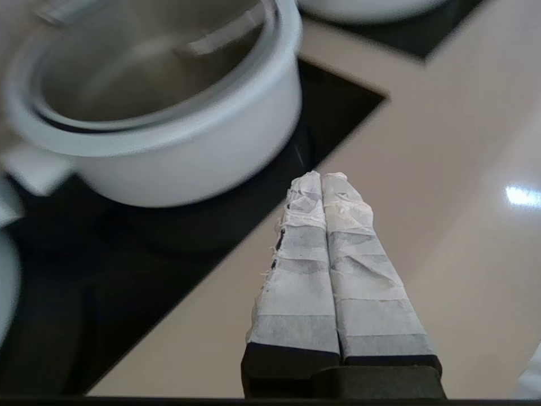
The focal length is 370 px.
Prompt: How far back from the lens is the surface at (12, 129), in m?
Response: roughly 0.578 m

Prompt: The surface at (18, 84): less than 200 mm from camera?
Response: no

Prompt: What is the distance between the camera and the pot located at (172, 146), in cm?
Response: roughly 37.4 cm

